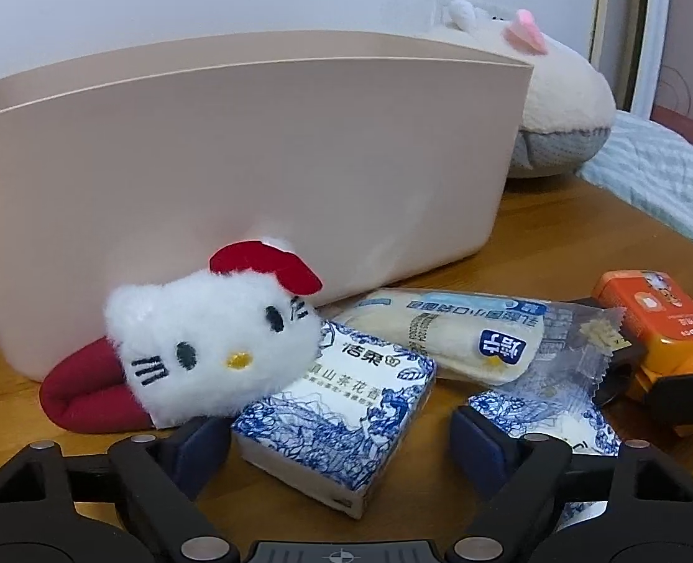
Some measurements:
What is the depth value of the blue-and-white tissue pack at (x=338, y=425)?
A: 7.0 cm
B: 13.9 cm
=> B
Say the depth of the white cat plush at (x=214, y=343).
A: 23.5 cm
B: 13.6 cm
=> B
Given the point at (x=652, y=76) and the point at (x=414, y=111), return the one closer to the camera.
A: the point at (x=652, y=76)
B: the point at (x=414, y=111)
=> B
